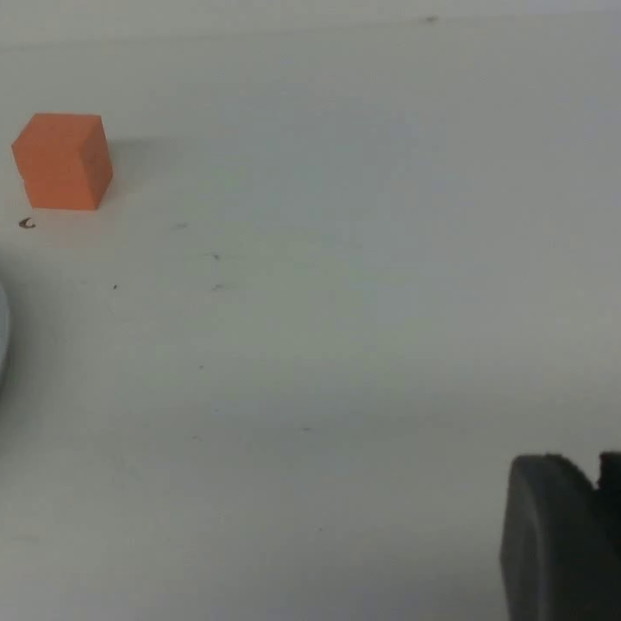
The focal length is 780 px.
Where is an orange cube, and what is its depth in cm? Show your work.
Location: (59, 147)
Endpoints: (16, 159), (111, 163)
Apparent span = √((111 - 16)² + (163 - 159)²) = 95 px
Actual span ≈ 4.8 cm
Distance from the camera = focal length × actual span / apparent span = 780 × 4.8 / 95 = 39.4 cm
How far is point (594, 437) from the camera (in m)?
0.28
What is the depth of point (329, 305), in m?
0.34
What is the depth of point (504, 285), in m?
0.34
